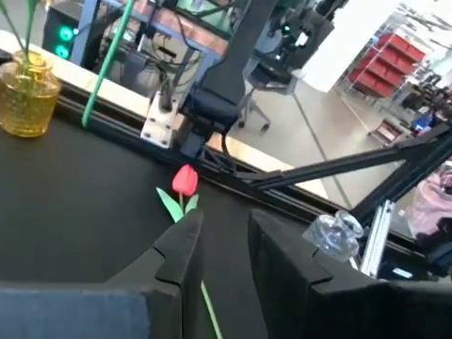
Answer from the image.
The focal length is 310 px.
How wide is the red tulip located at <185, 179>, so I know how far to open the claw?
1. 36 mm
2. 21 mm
1.

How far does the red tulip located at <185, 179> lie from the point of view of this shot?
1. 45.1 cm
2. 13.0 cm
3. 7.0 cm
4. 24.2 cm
1.

